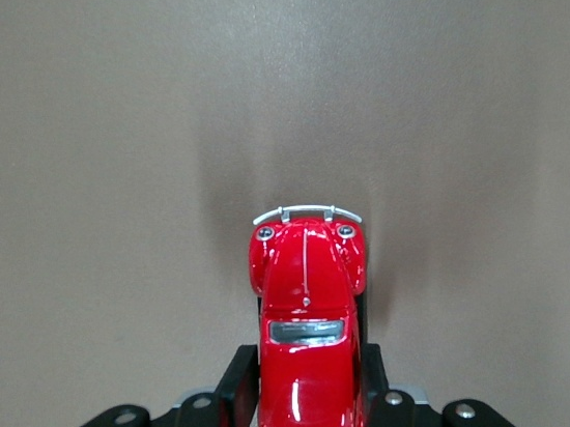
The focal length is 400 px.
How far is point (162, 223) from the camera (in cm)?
17.2
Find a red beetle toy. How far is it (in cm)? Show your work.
Position in the image: (307, 259)
Edge pixels: (260, 332), (359, 332)
Size in the image = 359 - 260 = 99 px
Actual size ≈ 3.5 cm
Distance from the camera = focal length × actual size / size in the image = 400 × 3.5 / 99 = 14.1 cm
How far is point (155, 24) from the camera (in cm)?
16.1
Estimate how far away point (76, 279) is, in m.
0.176
